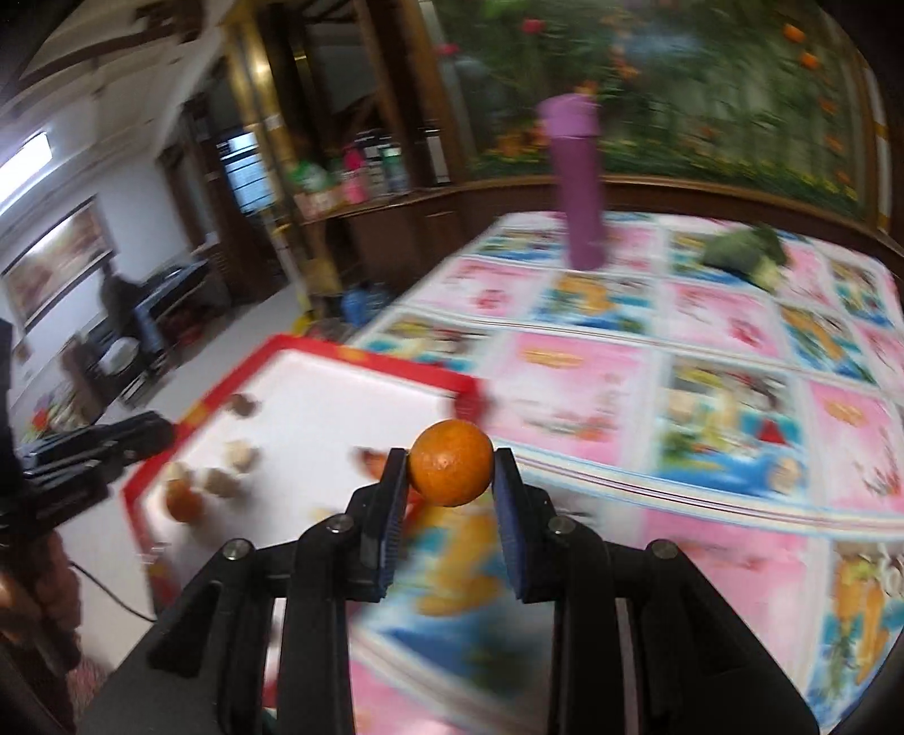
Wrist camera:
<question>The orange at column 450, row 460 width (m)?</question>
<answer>Roughly 0.028 m</answer>
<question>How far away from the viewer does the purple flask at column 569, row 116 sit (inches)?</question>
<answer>Roughly 11.3 in</answer>
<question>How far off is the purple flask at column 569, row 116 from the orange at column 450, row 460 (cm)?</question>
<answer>Roughly 38.1 cm</answer>
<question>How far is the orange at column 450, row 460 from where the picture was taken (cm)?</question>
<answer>Roughly 10.8 cm</answer>
